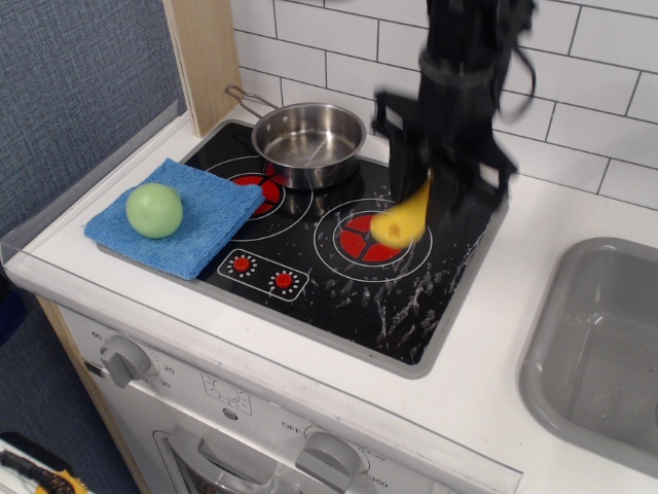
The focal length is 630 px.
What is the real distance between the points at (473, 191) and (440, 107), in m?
0.056
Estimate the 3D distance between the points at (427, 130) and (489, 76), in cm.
4.8
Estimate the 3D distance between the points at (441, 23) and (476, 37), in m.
0.020
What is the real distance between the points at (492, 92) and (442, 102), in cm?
3.5
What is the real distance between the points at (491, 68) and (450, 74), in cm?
2.4
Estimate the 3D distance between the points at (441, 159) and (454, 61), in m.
0.070
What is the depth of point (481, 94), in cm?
34.8
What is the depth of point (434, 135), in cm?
36.1
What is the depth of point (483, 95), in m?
0.350
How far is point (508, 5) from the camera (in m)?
0.296
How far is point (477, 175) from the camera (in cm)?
37.0
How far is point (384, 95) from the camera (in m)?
0.390
